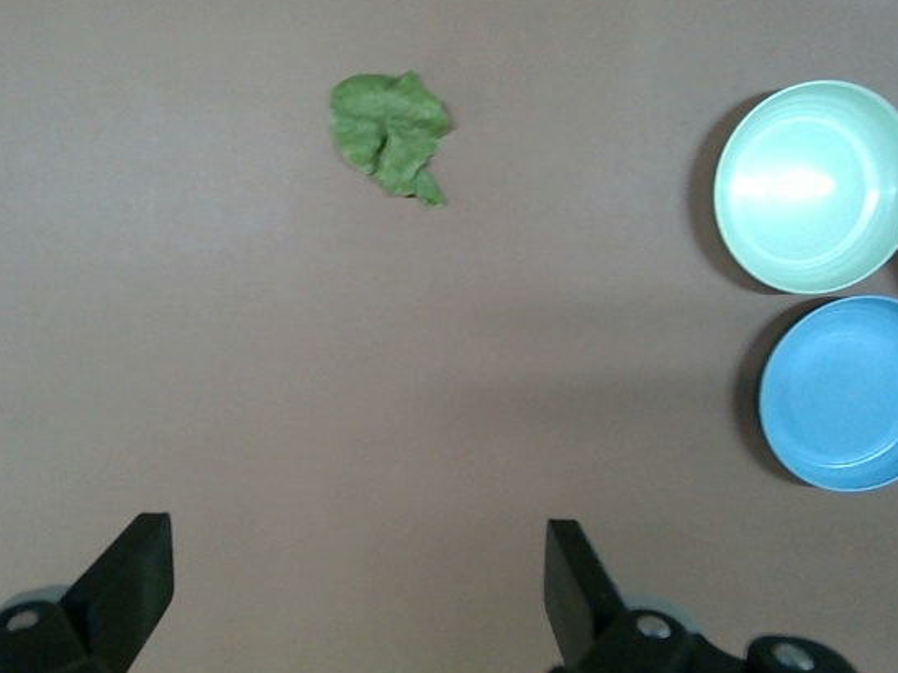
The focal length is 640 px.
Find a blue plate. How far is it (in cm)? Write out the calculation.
Position in the image: (846, 392)
Opposite edges: (838, 300), (838, 490)
Size in the image = 490 - 300 = 190 px
Real size ≈ 19.1 cm
Distance = focal length · real size / size in the image = 640 · 19.1 / 190 = 64.3 cm
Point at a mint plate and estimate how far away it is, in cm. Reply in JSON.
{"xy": [816, 185], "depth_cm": 61.2}
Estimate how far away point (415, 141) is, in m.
0.588
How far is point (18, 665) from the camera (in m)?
0.097
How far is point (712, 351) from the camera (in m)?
0.634
